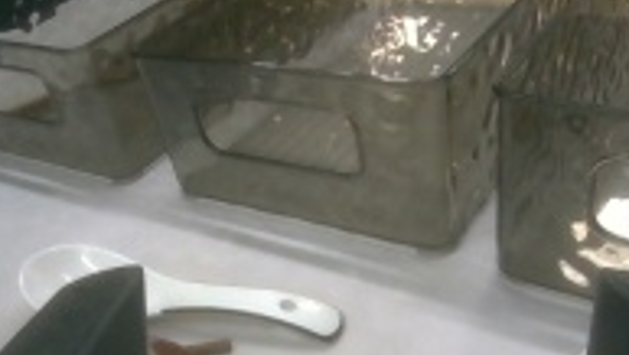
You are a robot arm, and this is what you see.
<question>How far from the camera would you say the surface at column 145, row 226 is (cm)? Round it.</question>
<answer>35</answer>
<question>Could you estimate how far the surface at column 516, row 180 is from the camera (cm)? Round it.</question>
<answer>24</answer>
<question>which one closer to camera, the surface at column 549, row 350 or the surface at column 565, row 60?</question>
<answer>surface at column 549, row 350</answer>
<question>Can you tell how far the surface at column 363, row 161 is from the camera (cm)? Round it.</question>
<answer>28</answer>
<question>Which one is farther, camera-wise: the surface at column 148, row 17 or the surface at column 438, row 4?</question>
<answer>surface at column 438, row 4</answer>
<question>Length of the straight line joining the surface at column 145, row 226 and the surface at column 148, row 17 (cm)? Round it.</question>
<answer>11</answer>
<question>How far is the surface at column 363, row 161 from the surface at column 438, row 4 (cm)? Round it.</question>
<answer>27</answer>
